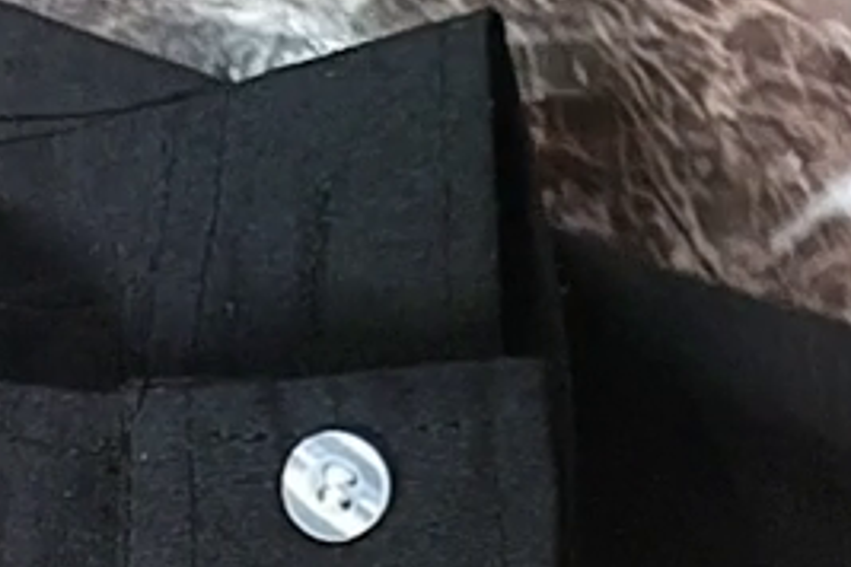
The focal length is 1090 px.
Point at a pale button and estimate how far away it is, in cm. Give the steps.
Pixel: (333, 482)
Edge pixels: (336, 431), (336, 543)
Apparent size = 543 − 431 = 112 px
Physical size ≈ 1.2 cm
Depth = focal length × physical size / apparent size = 1090 × 1.2 / 112 = 11.7 cm
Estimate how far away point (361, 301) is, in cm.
13.2
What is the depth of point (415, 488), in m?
0.108
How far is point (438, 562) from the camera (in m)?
0.105
